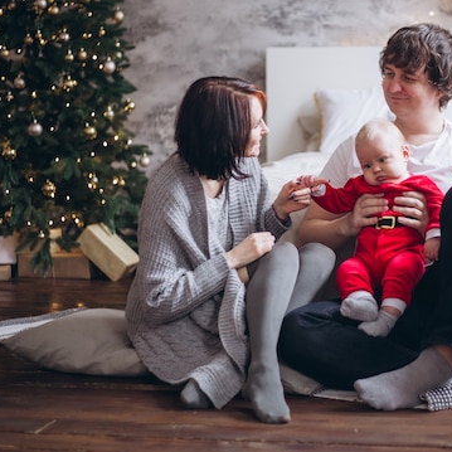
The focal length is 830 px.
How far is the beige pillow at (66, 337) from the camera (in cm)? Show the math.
Edge pixels: (2, 342), (130, 342)
Physical span ~ 33.5 cm
Apparent span = 130 - 2 = 128 px
Distance = focal length * physical span / apparent span = 830 * 33.5 / 128 = 217.2 cm
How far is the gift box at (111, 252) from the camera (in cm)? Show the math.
Edge pixels: (84, 229), (130, 273)
Physical span ~ 29.3 cm
Apparent span = sqrt((130 - 84)**2 + (273 - 229)**2) = 64 px
Distance = focal length * physical span / apparent span = 830 * 29.3 / 64 = 380.0 cm
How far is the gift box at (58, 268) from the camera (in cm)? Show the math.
Edge pixels: (17, 263), (92, 266)
Physical span ~ 35.1 cm
Apparent span = sqrt((92 - 17)**2 + (266 - 263)**2) = 75 px
Distance = focal length * physical span / apparent span = 830 * 35.1 / 75 = 388.4 cm
